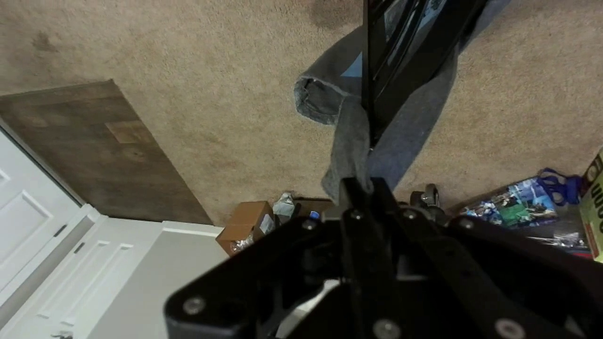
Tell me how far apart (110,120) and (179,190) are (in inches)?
22.39

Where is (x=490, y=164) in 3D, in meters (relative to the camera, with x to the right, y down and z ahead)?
(0.723, -0.024, 1.337)

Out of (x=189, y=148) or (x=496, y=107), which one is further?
(x=189, y=148)

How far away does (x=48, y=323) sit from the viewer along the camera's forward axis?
2.178 metres

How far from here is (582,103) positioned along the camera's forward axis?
1.080 m

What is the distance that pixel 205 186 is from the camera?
6.837 ft

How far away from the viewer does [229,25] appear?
1.275m

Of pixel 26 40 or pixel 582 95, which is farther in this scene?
pixel 26 40

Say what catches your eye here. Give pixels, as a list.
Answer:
- grey strap (350, 146)

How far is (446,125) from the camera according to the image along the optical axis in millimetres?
1282

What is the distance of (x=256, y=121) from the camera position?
157.3 cm

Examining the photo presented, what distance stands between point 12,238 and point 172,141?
148.7 cm

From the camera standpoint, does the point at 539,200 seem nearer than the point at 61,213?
Yes

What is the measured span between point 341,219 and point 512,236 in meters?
0.056

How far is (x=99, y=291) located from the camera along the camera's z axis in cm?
226.5

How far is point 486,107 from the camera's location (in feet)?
3.894

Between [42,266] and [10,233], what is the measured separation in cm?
31.4

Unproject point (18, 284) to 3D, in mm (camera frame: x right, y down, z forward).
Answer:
(-1923, 769, 2331)
